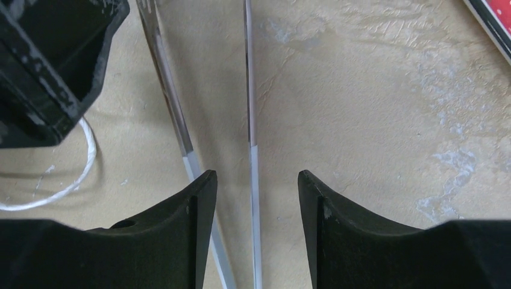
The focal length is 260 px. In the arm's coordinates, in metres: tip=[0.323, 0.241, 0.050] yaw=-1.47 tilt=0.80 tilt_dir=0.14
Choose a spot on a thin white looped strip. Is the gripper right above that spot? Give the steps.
Thin white looped strip: at (59, 195)
Where the gripper would land: (260, 165)
Gap right in the picture ≈ -0.139 m
Gap up in the picture ≈ -0.018 m
Picture right, in the arm's axes = (cos(yaw), sin(yaw)) = (cos(-1.47), sin(-1.47)) = (0.101, -0.995)
Picture up, in the arm's axes = (-sin(yaw), cos(yaw)) = (0.995, 0.101)
Move = gap right * picture right + gap up * picture up = -0.139 * (0.101, -0.995) + (-0.018) * (0.995, 0.101) = (-0.032, 0.136) m
New position = tip + move = (0.323, 0.241) + (-0.032, 0.136) = (0.291, 0.377) m
Distance to move = sqrt((-0.032)^2 + 0.136^2) = 0.140 m
Lined up (within 0.02 m)? 0.140 >= 0.02, so no
